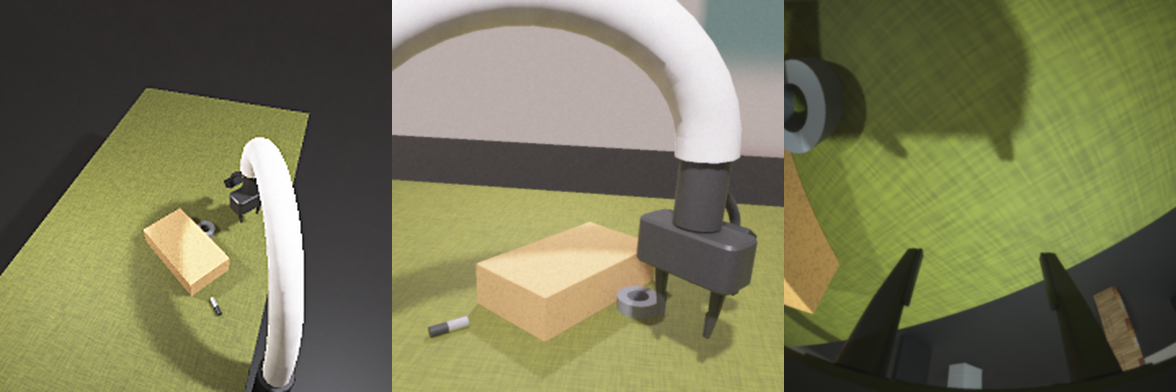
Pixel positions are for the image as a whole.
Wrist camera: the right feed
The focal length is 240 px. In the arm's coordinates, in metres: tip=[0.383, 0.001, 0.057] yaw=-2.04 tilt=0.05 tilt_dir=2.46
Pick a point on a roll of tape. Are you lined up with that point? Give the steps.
Roll of tape: pixel (818, 99)
Going straight down, the gripper lands at: (984, 194)
Error right in the picture ≈ -0.095 m
Error up in the picture ≈ 0.070 m
Picture right, in the arm's axes = (cos(yaw), sin(yaw)) = (cos(-2.04), sin(-2.04)) = (-0.452, -0.892)
Picture up, in the arm's axes = (-sin(yaw), cos(yaw)) = (0.892, -0.452)
Move = error right × picture right + error up × picture up = -0.095 × (-0.452, -0.892) + 0.070 × (0.892, -0.452) = (0.105, 0.053) m
Target = tip + move = (0.383, 0.001) + (0.105, 0.053) = (0.488, 0.054) m
Distance to move = √(0.105² + 0.053²) = 0.118 m
Lined up (within 0.02 m)? 0.118 ≥ 0.02, so no
